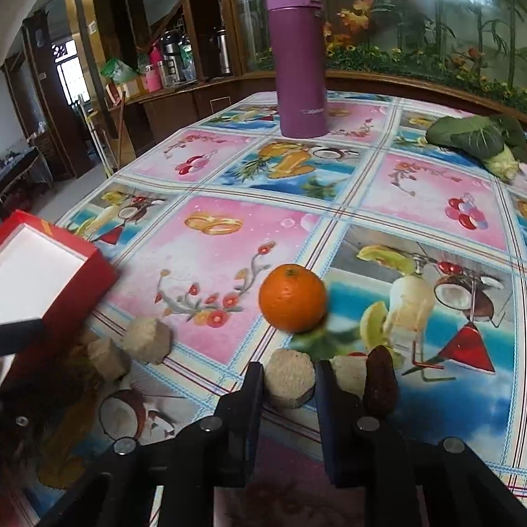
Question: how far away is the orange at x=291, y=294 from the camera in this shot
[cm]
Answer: ~12.8 centimetres

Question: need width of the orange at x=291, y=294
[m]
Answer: ~0.033 metres

